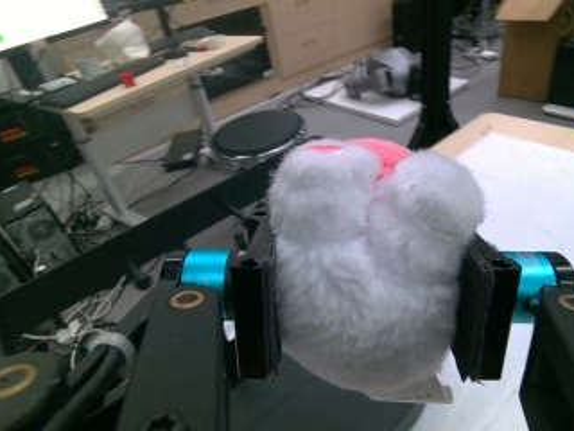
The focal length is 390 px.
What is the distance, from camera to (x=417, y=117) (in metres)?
2.153

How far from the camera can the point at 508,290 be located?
7.1 cm

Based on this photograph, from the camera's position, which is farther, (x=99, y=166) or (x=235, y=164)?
(x=99, y=166)

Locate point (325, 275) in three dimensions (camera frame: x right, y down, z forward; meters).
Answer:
(0.008, 0.012, 0.080)

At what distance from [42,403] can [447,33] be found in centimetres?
150.3

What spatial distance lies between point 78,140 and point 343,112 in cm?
147.7

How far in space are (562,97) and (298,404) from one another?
224.2 cm

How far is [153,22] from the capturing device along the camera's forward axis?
1.889 meters

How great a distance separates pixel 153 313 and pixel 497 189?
1.744 feet

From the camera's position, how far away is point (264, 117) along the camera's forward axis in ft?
4.451

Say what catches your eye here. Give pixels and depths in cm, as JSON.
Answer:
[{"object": "plush toy", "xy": [368, 270], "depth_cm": 7.9}]

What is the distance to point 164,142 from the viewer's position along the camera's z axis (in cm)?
256.6

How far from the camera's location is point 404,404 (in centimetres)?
30.4

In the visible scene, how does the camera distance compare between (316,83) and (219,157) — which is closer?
(219,157)

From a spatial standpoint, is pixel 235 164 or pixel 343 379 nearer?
pixel 343 379

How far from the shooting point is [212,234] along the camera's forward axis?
1662mm

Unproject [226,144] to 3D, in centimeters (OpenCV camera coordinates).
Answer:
(-18.5, -22.2, 124.3)

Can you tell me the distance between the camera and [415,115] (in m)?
2.165
